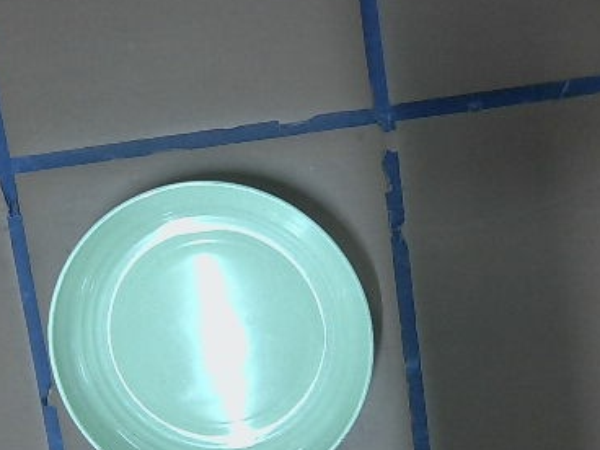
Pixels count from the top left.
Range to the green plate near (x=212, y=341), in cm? 48.3 cm
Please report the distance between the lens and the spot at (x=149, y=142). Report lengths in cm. 47.1 cm
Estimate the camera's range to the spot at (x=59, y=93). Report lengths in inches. 18.5 in
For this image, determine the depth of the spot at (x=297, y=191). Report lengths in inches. 18.5 in
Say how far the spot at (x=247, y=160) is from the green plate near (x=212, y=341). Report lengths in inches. 4.7 in
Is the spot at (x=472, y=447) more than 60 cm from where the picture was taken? No
